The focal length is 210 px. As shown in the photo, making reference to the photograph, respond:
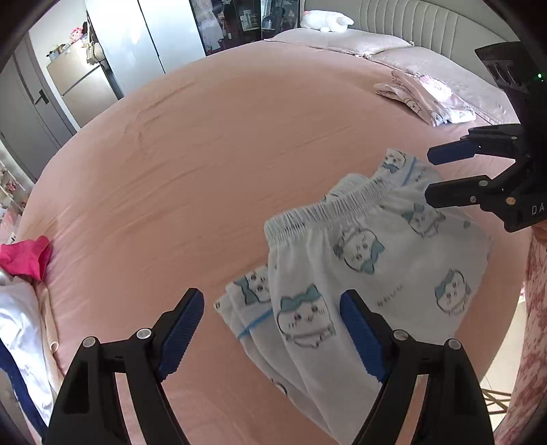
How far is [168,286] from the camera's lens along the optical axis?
0.122 meters

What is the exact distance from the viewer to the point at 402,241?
0.115 m

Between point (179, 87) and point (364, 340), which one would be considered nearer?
point (364, 340)

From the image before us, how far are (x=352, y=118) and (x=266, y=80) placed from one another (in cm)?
18.4

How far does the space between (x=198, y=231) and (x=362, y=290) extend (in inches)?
4.42

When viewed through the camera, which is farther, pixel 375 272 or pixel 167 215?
pixel 167 215

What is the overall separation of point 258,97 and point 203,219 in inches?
7.91

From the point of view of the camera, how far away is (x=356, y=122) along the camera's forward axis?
18.5cm

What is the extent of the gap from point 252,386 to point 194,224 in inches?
4.44

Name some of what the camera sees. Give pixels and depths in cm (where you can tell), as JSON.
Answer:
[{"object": "pink bed sheet", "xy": [204, 154], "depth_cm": 18.7}, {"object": "white plush toy", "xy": [326, 20]}, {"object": "pillows", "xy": [342, 41]}]

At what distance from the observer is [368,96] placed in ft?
0.717

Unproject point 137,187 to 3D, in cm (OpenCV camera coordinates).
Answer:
(-13.7, -4.6, 18.1)

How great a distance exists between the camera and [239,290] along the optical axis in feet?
0.366

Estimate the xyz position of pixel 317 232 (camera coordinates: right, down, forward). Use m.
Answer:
(0.027, 0.000, 0.121)

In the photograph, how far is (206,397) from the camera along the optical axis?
3.34 inches

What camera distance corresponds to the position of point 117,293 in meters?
0.123

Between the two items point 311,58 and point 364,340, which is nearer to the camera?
point 364,340

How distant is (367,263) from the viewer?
0.113 metres
